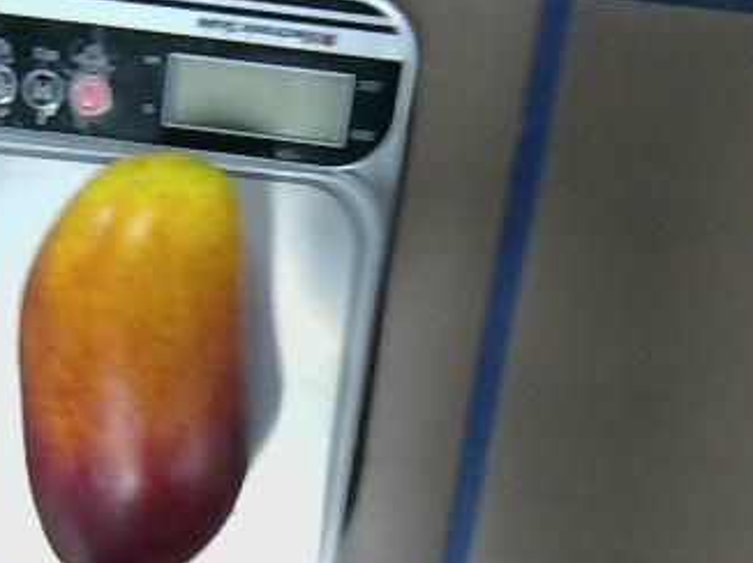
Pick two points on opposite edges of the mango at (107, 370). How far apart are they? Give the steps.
True size ≈ 5.7 cm
Edges: (22, 374), (241, 366)
Apparent size = sqrt((241 - 22)^2 + (374 - 366)^2) = 219 px
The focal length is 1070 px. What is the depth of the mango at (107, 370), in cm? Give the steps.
Depth = focal length * true size / apparent size = 1070 * 5.7 / 219 = 27.8 cm
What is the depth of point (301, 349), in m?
0.328
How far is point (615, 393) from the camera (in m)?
0.360
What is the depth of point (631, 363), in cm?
35.7
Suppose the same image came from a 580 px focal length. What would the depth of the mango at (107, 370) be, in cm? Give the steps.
Depth = focal length * true size / apparent size = 580 * 5.7 / 219 = 15.1 cm
